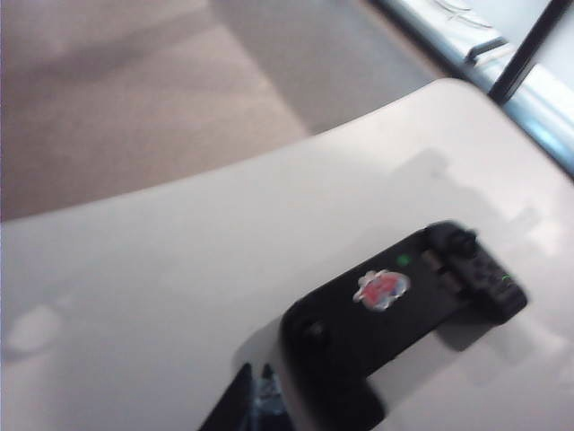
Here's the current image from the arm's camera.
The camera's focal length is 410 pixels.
the reddish logo sticker how wide
Use inches. approx. 1.5 inches
If I'm looking through this camera, how far away is the remote control? Use inches. approx. 13.4 inches
